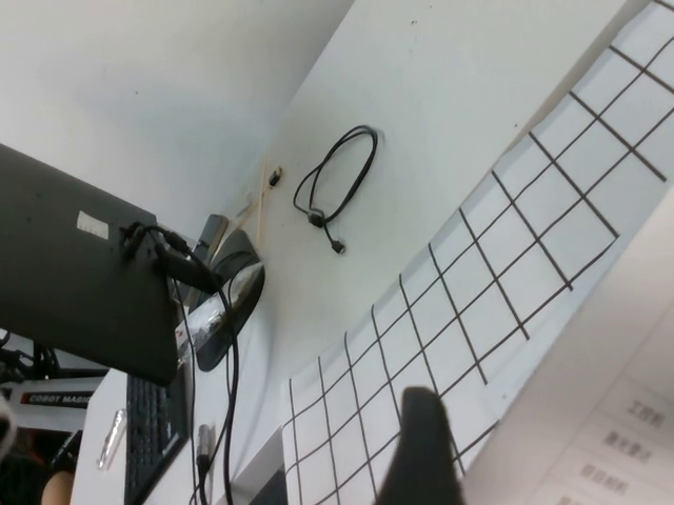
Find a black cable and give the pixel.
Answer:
(337,185)

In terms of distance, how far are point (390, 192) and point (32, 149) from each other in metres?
0.920

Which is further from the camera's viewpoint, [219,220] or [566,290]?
[219,220]

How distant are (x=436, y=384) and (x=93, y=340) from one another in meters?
0.353

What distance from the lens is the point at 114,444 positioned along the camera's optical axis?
42.21 inches

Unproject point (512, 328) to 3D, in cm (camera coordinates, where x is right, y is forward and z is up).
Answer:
(11.4, 41.1, -4.0)

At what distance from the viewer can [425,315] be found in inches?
19.64

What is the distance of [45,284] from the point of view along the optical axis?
25.36 inches

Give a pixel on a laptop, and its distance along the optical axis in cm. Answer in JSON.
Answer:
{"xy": [85, 275], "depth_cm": 71.0}

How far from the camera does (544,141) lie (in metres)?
0.461

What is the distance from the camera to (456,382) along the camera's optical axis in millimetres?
438

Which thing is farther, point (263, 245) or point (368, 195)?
point (263, 245)

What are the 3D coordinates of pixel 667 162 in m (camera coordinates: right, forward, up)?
(0.186, 0.361, 0.058)

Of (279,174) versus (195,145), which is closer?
(279,174)

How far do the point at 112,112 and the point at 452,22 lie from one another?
79.4cm

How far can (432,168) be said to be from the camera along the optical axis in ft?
1.911

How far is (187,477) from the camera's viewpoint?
77.1cm

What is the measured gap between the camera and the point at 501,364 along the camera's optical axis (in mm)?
404

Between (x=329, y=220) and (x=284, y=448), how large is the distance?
10.47 inches
